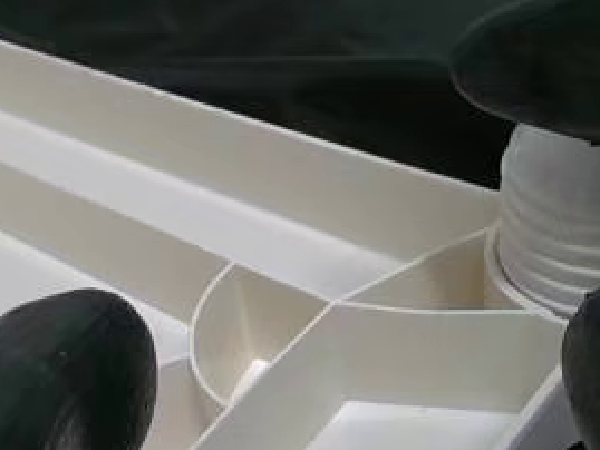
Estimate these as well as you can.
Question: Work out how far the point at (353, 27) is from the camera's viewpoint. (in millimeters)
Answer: Estimated at 348 millimeters.

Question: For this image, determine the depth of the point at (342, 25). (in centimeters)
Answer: Its depth is about 35.2 centimeters.

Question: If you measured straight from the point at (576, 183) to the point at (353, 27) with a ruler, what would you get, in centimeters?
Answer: 19.0 centimeters

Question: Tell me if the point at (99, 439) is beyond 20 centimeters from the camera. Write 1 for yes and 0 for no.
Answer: 0

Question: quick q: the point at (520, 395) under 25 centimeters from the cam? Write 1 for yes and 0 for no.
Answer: 1

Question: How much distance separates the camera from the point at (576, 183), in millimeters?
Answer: Its depth is about 173 millimeters.

